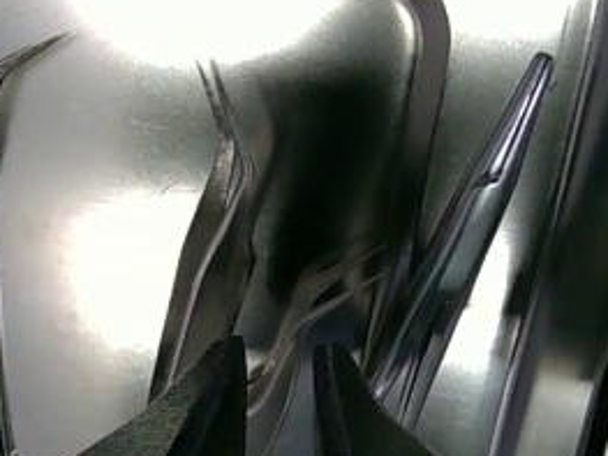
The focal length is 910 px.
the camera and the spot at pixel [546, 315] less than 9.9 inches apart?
Yes
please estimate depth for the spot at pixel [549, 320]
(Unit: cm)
16.6 centimeters
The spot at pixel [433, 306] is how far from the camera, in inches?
6.6 inches
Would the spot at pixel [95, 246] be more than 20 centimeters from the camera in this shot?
No
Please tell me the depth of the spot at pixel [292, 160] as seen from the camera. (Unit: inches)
6.4 inches
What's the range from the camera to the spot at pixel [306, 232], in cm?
16.6 centimeters
